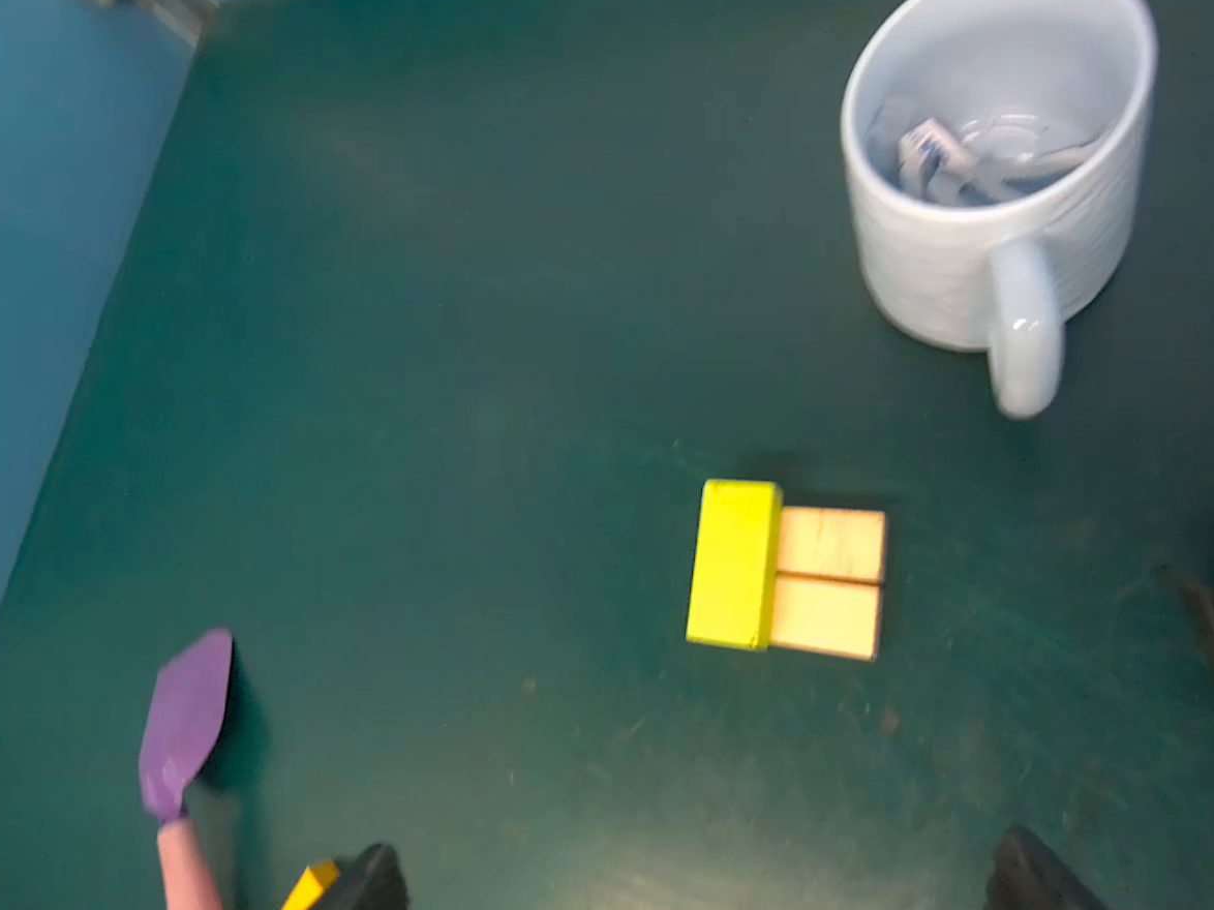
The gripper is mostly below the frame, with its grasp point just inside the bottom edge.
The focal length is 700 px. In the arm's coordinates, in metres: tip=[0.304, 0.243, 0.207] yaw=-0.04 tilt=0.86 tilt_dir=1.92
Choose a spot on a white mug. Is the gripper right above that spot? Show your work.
White mug: pixel (1025, 31)
Where the gripper would land: (874, 770)
Offset right in the picture ≈ 0.082 m
Offset up in the picture ≈ 0.233 m
Picture right, in the arm's axes = (cos(yaw), sin(yaw)) = (cos(-0.04), sin(-0.04)) = (0.999, -0.040)
Picture up, in the arm's axes = (-sin(yaw), cos(yaw)) = (0.040, 0.999)
Move = offset right × picture right + offset up × picture up = 0.082 × (0.999, -0.040) + 0.233 × (0.040, 0.999) = (0.091, 0.229) m
Goal = tip + move = (0.304, 0.243) + (0.091, 0.229) = (0.395, 0.472) m
Distance to move = √(0.091² + 0.229²) = 0.246 m
Lined up (within 0.02 m)? 0.246 ≥ 0.02, so no
